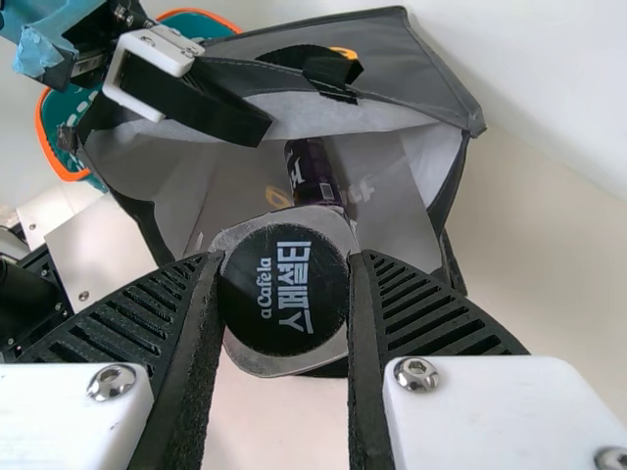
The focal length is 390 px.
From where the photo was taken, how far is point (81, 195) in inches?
31.44

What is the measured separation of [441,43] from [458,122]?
0.353m

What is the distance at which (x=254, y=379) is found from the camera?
1.374 ft

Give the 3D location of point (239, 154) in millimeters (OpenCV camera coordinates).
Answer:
(-94, -102, 486)

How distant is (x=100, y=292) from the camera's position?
513 millimetres

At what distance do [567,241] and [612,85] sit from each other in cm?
16.4

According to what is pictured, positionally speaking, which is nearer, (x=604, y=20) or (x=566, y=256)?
(x=604, y=20)

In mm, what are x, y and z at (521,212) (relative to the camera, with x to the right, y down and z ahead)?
(248, -26, 458)

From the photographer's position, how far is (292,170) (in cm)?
47.3

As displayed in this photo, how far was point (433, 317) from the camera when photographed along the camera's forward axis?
0.278ft

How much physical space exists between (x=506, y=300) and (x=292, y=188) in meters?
0.271

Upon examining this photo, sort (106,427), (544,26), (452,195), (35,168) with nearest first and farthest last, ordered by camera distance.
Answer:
(106,427) → (452,195) → (544,26) → (35,168)

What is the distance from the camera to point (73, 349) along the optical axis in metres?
0.075

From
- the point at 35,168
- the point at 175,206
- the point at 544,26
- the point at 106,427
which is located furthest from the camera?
the point at 35,168

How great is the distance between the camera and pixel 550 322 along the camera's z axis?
393 mm

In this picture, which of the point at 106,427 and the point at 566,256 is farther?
the point at 566,256

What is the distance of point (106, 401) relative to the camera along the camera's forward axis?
0.058m

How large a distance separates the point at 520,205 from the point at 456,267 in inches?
8.53

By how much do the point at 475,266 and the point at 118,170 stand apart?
372 mm

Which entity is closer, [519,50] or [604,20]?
[604,20]

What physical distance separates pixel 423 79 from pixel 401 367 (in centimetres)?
26.8

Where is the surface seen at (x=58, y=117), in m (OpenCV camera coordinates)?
(-0.457, -0.208, 0.679)

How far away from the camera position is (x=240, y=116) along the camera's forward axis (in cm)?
23.9
